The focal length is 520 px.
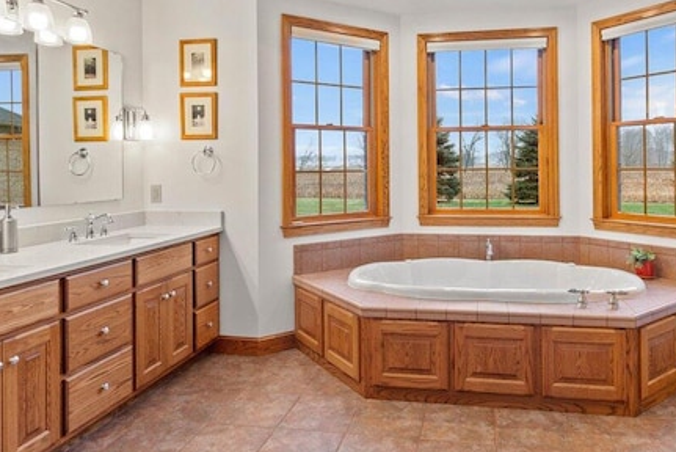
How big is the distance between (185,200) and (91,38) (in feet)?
3.72

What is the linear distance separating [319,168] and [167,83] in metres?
1.18

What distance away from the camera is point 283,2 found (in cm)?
349

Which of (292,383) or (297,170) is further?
(297,170)

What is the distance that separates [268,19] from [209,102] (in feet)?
2.25

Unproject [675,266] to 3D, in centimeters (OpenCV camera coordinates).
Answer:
(213, 26, 310)

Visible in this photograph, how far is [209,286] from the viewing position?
3.52 meters

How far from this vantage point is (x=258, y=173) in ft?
11.5

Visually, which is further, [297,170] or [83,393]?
[297,170]

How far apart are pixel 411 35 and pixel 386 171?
1.06 metres

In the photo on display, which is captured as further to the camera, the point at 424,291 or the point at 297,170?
the point at 297,170

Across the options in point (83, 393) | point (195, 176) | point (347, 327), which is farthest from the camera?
point (195, 176)

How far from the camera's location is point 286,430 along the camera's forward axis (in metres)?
2.61

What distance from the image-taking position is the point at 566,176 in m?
3.69

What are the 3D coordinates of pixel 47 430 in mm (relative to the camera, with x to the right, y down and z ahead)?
(-1147, 810, 2321)

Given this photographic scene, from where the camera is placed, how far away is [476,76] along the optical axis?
12.6ft

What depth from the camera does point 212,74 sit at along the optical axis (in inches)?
140

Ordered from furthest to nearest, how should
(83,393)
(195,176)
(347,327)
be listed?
1. (195,176)
2. (347,327)
3. (83,393)

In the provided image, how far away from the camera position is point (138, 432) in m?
2.67

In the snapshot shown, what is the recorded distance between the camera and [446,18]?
377cm

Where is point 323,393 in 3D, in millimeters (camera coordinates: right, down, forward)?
(-64, 912, 2988)

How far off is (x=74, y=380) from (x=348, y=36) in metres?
2.68

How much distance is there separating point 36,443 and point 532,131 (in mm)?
3407
